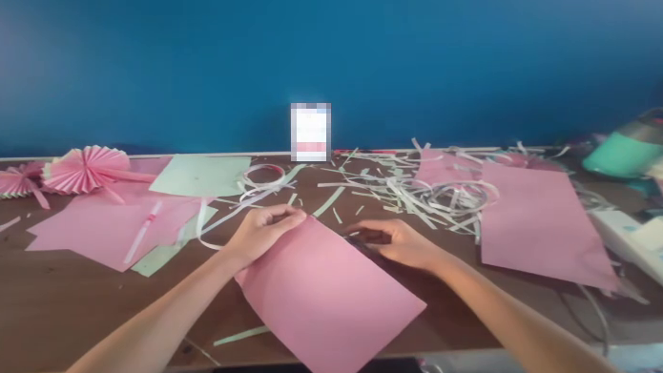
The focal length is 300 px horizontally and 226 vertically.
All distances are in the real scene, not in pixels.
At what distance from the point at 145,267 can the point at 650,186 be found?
0.924 meters

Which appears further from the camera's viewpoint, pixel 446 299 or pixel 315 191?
pixel 315 191

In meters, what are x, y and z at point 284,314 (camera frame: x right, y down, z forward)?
(-0.054, 0.187, 0.338)

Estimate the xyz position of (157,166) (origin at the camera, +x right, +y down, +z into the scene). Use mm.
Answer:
(-370, -56, 592)

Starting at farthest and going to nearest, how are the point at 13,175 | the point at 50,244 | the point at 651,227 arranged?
the point at 13,175 > the point at 651,227 > the point at 50,244

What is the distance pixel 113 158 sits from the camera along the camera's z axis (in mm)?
559

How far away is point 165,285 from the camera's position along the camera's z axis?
0.378 m

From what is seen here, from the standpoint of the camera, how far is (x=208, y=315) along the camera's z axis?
0.350m

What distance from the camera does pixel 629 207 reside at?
0.596 metres

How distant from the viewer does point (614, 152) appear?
0.654 meters

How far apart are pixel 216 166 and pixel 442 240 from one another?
0.463m

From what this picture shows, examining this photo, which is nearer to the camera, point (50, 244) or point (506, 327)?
point (506, 327)

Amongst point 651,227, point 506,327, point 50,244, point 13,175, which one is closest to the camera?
point 506,327

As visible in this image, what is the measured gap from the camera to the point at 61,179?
0.496 meters

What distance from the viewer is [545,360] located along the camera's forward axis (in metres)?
0.326

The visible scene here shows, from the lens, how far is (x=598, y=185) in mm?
653

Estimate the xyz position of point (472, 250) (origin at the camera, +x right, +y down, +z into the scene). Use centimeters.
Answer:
(20.6, 12.5, 47.8)

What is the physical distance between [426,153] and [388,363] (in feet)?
1.687

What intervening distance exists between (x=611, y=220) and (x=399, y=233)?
1.189 feet

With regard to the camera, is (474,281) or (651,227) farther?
(651,227)

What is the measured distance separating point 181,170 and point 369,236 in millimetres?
414

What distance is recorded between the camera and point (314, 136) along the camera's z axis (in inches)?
23.38

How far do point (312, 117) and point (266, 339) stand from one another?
0.480 m
